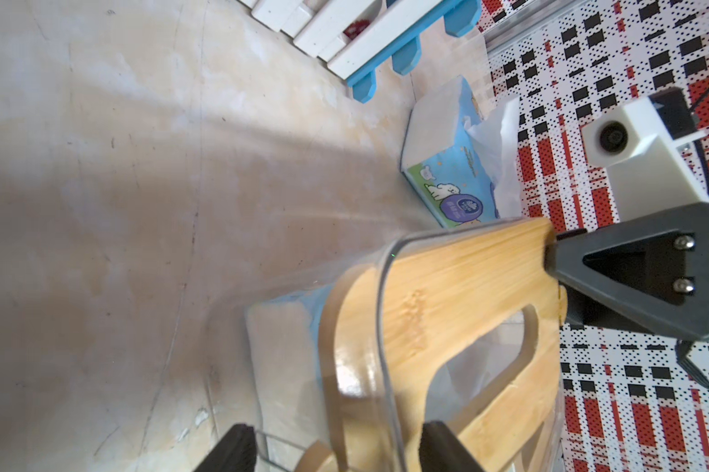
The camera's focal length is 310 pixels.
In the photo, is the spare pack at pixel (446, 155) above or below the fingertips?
above

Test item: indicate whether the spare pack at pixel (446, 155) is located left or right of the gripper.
right

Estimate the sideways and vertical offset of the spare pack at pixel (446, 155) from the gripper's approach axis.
right 3.8 inches, up 2.0 inches

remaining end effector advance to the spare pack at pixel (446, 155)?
approximately 8.4 inches

